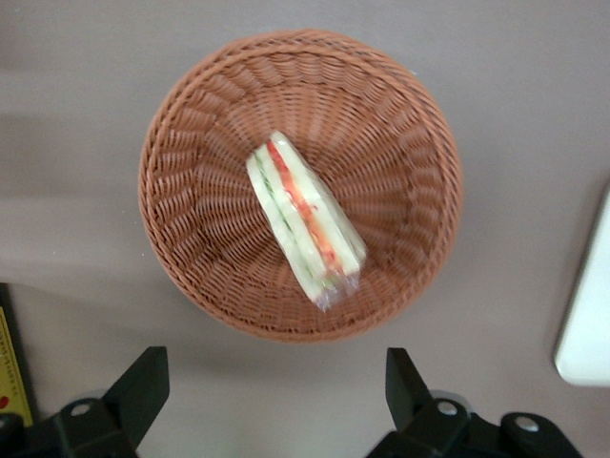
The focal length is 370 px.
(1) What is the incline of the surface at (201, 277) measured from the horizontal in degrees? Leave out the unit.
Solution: 60
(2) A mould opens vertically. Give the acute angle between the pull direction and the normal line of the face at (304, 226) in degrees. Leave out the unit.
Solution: 41
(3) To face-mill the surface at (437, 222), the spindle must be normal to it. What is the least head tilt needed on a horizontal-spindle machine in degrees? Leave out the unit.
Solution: 22
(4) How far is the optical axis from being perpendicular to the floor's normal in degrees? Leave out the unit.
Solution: 69
